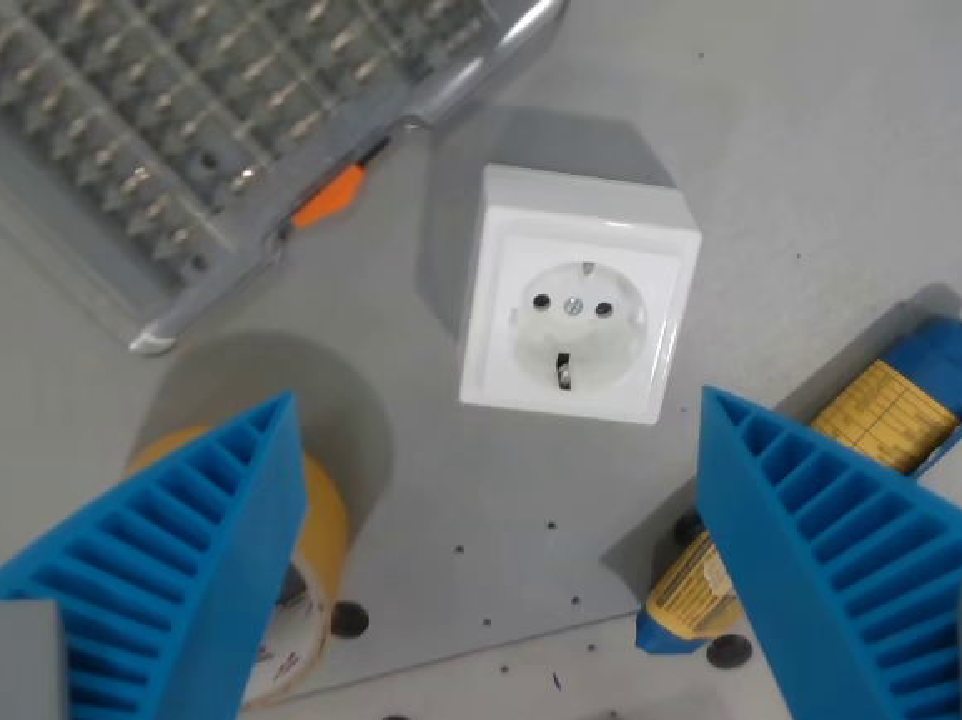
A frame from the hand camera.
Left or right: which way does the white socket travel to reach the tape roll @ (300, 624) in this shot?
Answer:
left
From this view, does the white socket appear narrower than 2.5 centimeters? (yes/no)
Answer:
no
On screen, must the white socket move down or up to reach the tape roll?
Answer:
down
